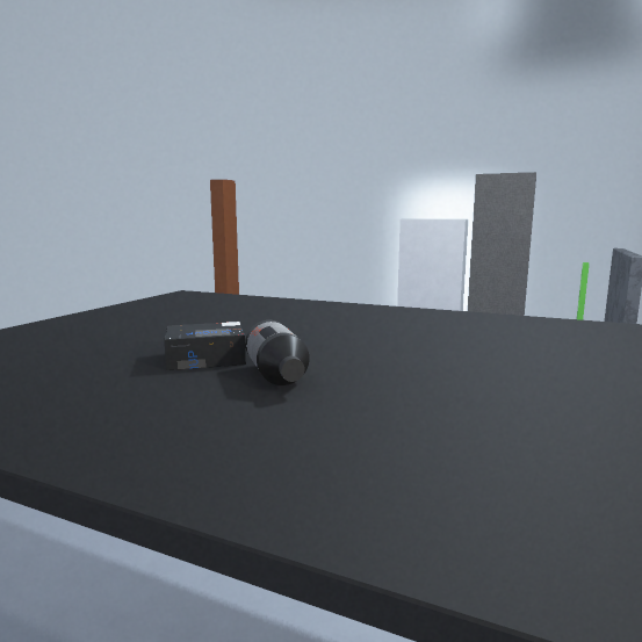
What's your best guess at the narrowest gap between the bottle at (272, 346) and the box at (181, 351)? 0.8 centimetres
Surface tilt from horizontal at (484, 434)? 0°
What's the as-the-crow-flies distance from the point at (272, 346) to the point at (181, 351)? 16.7 centimetres
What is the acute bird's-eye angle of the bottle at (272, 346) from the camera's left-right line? 71°
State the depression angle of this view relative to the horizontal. 12°
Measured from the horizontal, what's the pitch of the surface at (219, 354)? 90°
